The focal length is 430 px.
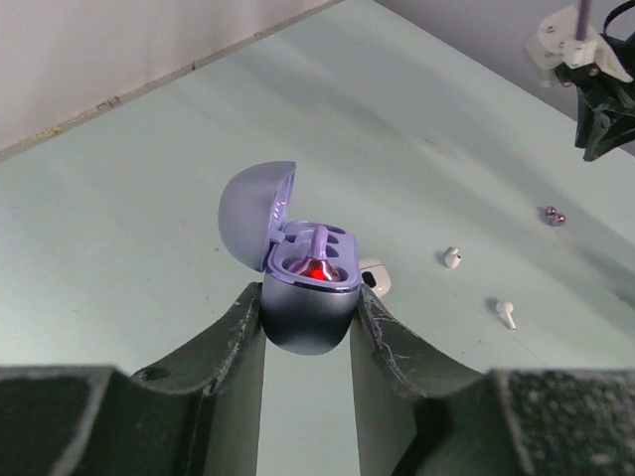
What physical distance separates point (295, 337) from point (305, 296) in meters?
0.02

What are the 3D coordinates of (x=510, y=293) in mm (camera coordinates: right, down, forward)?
(219, 63, 484)

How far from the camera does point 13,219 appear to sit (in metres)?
0.44

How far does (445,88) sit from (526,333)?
40.9 centimetres

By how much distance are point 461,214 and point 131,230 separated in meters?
0.39

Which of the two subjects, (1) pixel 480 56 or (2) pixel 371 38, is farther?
(1) pixel 480 56

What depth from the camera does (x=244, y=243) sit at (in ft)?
0.38

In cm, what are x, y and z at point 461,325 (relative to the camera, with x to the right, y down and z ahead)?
(15.3, 9.3, 45.2)

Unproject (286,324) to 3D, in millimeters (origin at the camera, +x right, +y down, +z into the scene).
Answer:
(-8, 21, 104)

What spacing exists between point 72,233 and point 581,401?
490 mm

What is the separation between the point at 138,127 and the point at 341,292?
504 mm

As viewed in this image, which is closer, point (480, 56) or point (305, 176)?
point (305, 176)

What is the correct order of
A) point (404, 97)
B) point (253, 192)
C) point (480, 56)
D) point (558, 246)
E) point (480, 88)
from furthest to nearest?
1. point (480, 56)
2. point (480, 88)
3. point (404, 97)
4. point (558, 246)
5. point (253, 192)

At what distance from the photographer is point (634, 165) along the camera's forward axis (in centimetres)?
65.4

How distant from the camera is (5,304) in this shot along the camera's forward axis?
1.274ft

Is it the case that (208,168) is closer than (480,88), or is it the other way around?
(208,168)

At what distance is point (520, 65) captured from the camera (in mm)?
754

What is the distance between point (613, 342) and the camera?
47.1 centimetres

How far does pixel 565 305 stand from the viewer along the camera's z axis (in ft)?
1.60

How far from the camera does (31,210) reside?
0.45 m

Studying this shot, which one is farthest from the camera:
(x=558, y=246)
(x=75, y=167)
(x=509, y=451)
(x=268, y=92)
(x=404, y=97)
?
(x=404, y=97)

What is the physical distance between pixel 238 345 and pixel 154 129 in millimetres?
509

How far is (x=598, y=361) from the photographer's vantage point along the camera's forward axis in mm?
455
